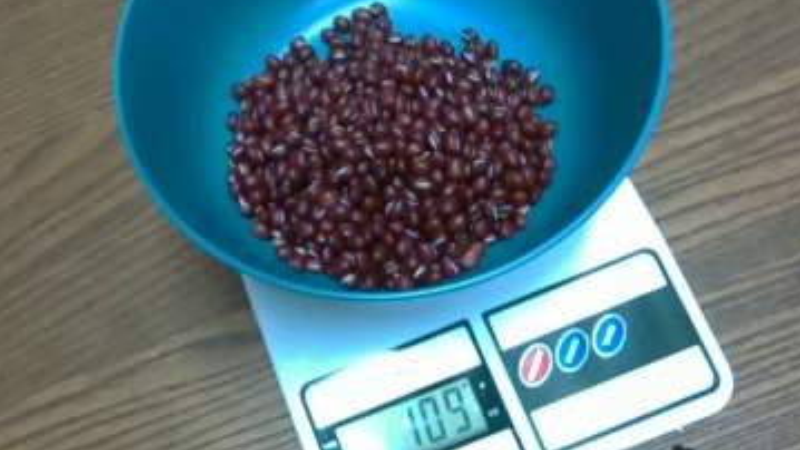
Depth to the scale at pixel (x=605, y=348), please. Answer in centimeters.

about 26.2 cm

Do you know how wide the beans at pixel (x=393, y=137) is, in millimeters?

about 118 mm

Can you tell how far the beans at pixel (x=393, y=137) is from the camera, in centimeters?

about 25.7 cm

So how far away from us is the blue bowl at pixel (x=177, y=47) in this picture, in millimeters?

about 259 mm

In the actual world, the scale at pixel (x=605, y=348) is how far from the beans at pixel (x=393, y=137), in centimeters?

about 10.8 cm

